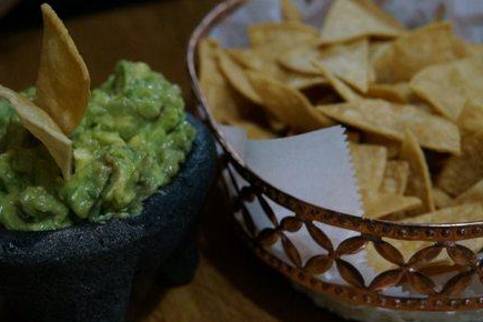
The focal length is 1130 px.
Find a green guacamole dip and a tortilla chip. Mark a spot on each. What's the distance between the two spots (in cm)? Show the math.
Green guacamole dip: at (103, 157), depth ≈ 45.7 cm
Tortilla chip: at (396, 122), depth ≈ 54.4 cm
Offset across the image ≈ 13.8 cm
Depth offset = 54.4 − 45.7 = 8.7 cm
Straight-line distance = √(offset across the image² + depth offset²) = √(13.8² + 8.7²) = 16.3 cm
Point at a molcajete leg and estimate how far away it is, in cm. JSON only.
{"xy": [181, 262], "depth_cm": 54.2}
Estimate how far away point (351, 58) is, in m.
0.587
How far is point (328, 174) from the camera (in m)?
0.495
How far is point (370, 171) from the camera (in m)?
0.523
